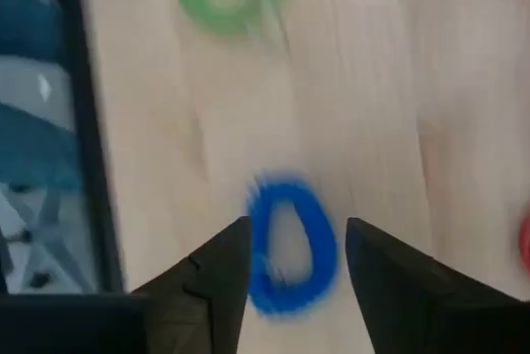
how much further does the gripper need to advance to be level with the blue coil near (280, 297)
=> 1.3 centimeters
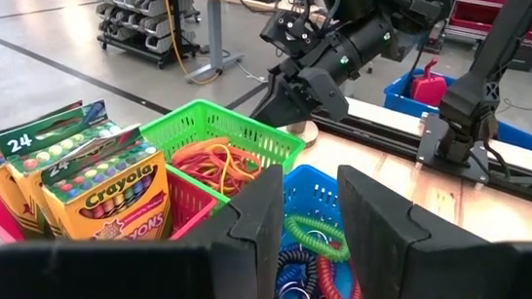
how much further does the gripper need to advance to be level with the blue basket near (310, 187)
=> 16.1 centimeters
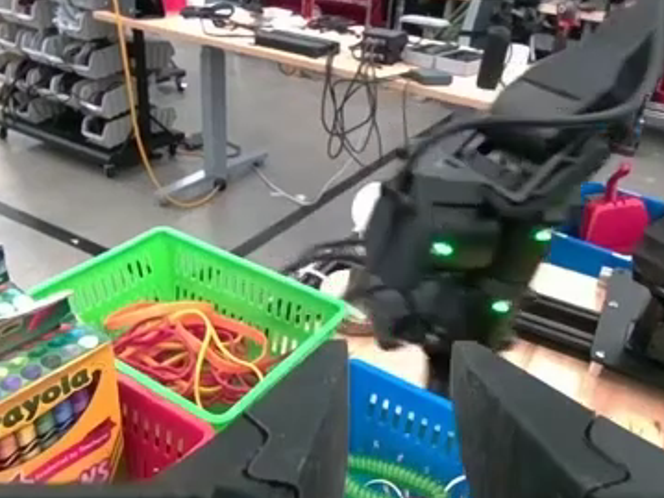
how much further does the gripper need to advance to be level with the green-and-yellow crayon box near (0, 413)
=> 8.0 centimeters
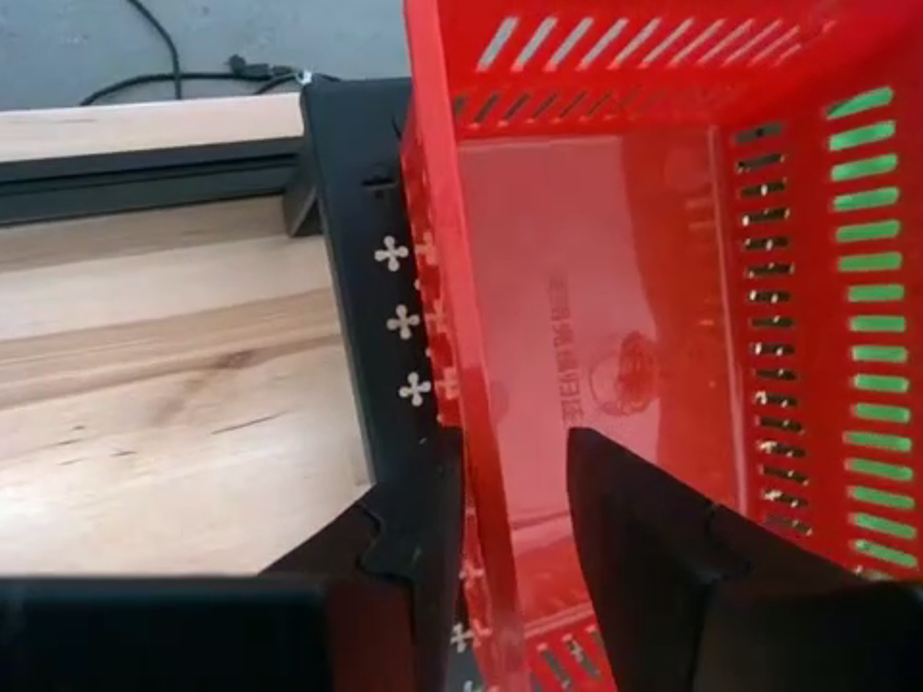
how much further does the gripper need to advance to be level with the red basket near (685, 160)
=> 8.7 centimeters
